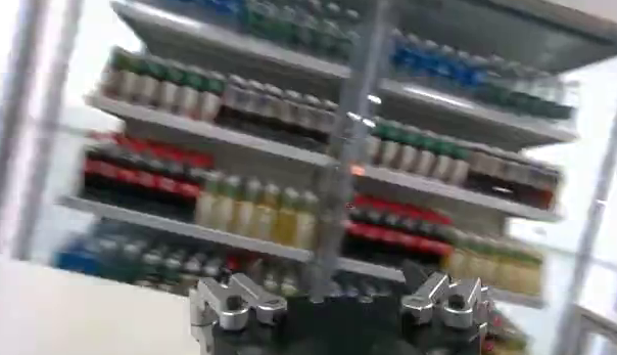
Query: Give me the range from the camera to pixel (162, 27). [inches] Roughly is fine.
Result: 49 inches.
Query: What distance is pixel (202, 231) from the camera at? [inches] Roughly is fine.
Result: 47 inches.
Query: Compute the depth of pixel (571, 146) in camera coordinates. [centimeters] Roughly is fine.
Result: 198 centimeters.
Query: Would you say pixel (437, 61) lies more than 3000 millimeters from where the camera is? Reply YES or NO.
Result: NO.
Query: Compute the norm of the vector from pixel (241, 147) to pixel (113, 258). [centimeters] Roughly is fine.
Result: 65 centimeters.
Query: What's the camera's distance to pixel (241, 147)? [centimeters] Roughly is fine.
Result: 150 centimeters.
